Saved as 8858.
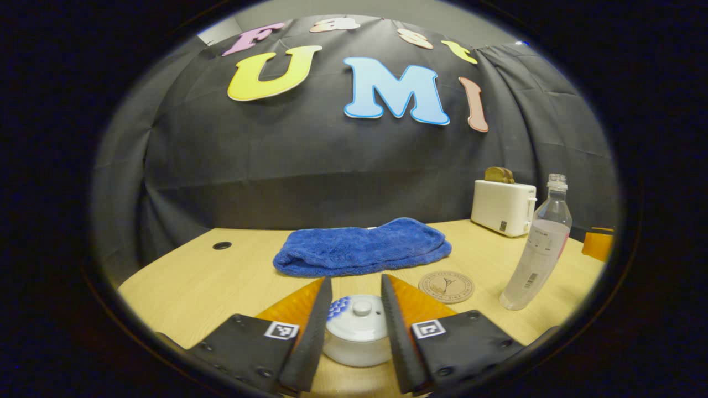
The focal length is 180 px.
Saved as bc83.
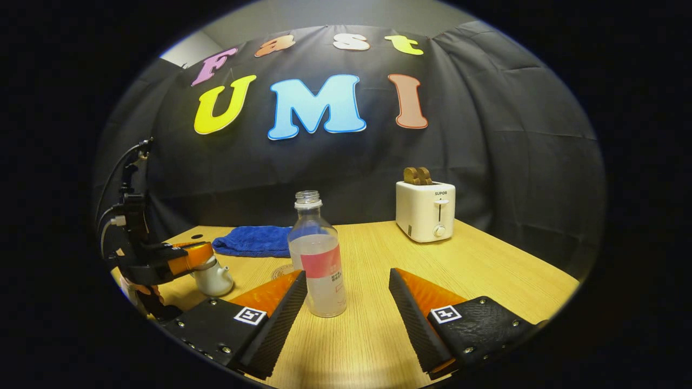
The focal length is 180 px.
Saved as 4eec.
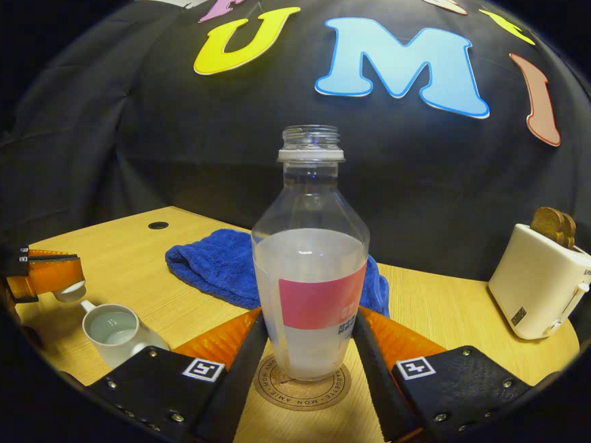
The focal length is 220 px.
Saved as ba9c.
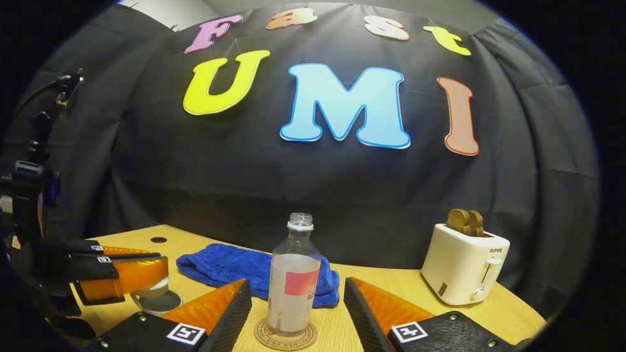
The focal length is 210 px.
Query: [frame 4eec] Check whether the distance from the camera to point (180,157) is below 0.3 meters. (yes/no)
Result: no
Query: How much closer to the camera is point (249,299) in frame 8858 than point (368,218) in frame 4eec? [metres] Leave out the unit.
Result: 0.224
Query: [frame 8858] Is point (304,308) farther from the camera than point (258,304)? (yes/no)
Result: no
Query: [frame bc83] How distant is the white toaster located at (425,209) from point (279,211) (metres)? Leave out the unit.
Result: 0.519
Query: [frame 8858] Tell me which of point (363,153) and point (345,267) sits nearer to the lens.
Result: point (345,267)
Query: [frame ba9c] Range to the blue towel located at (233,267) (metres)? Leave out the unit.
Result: 0.356
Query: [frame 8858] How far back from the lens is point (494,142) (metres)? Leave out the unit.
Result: 0.548
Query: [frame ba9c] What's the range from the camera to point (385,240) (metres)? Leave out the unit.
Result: 0.514
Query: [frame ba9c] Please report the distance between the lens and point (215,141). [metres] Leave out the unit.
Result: 0.623
